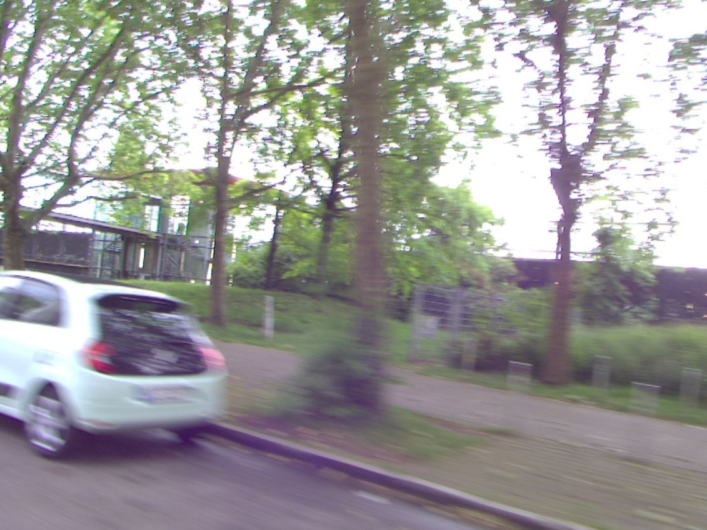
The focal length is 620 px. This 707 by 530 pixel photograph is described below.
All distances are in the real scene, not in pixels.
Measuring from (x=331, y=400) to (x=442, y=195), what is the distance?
18299 mm

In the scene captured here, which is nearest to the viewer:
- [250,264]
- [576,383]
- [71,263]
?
[576,383]

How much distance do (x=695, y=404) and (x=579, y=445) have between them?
20.1 ft

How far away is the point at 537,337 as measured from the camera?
1460cm

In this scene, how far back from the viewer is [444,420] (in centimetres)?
841

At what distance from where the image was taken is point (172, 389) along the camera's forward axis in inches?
231

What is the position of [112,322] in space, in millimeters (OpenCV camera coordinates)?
(-2166, 513, 5788)

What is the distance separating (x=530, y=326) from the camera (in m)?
14.6

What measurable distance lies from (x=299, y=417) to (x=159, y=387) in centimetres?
216

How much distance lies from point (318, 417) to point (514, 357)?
28.4 feet

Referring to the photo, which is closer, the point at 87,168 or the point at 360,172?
the point at 360,172

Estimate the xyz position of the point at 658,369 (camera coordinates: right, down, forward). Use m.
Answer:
(7.05, 2.29, 13.52)

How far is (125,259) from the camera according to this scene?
52.2 metres

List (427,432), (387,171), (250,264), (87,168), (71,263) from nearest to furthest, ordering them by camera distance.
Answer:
1. (427,432)
2. (387,171)
3. (87,168)
4. (250,264)
5. (71,263)

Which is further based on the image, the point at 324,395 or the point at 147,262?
the point at 147,262

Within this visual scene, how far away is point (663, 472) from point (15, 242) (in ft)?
88.9

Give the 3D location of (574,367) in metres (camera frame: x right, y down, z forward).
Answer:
(5.14, 2.27, 13.82)

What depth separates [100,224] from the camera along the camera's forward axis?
45.2 m

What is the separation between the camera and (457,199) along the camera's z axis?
2541 centimetres

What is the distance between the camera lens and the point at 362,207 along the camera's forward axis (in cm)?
751

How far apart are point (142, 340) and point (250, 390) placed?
3.94m

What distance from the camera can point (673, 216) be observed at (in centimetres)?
1677

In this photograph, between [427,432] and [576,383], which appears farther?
[576,383]
